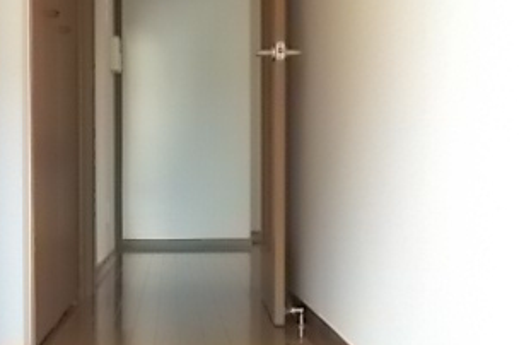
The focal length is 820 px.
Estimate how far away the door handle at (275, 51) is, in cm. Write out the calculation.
Opposite edges: (256, 55), (300, 50)
True size: about 15.0 cm
Size in pixels = sqrt((300 - 256)^2 + (55 - 50)^2) = 44 px
Depth = focal length * true size / size in pixels = 820 * 15.0 / 44 = 279.5 cm
